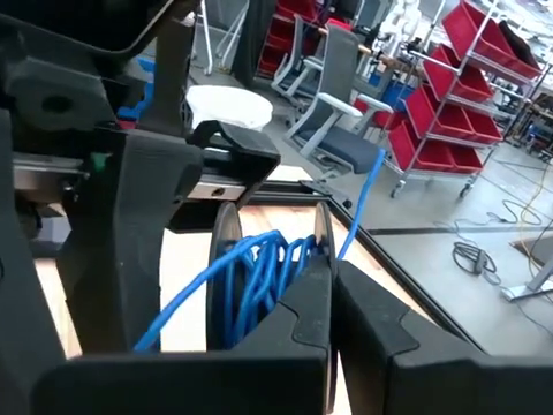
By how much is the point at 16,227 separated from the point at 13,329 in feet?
0.067

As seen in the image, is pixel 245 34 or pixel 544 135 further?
pixel 544 135

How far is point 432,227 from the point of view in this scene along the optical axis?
9.671 ft

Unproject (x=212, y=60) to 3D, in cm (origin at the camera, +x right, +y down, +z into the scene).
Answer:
(-80.2, -186.1, 477.2)

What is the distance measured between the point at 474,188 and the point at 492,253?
1549 millimetres

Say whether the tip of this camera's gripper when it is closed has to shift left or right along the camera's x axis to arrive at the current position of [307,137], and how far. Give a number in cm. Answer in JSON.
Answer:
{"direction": "right", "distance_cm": 16.1}

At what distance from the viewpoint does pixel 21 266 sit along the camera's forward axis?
0.253ft

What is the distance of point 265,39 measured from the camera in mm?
4240

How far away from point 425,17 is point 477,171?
5.060ft

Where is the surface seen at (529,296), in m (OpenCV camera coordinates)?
(1.780, 0.628, 2.503)

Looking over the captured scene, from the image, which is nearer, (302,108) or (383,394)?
(383,394)

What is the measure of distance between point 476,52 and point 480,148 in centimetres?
111.0

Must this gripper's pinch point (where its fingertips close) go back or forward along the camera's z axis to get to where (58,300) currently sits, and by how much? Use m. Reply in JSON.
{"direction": "forward", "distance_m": 0.314}

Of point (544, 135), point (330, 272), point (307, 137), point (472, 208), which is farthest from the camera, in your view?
point (544, 135)

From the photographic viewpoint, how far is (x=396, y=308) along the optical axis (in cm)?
7.1

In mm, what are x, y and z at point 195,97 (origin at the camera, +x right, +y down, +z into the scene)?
(-367, -501, 1721)

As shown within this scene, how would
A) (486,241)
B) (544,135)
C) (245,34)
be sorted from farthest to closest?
(544,135) → (245,34) → (486,241)

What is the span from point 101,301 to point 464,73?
3447 mm

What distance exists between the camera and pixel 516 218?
3.840 metres

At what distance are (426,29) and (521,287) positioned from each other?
2.377 m

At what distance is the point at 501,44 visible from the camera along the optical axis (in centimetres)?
289.5

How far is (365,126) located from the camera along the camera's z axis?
9.440 ft

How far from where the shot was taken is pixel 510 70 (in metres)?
2.995

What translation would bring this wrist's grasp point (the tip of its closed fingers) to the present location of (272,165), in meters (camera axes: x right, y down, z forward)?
(-0.018, -0.038, 0.063)

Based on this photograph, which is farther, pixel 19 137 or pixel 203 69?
pixel 203 69

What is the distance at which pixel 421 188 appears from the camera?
3.645 m

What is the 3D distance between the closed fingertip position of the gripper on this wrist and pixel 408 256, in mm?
2507
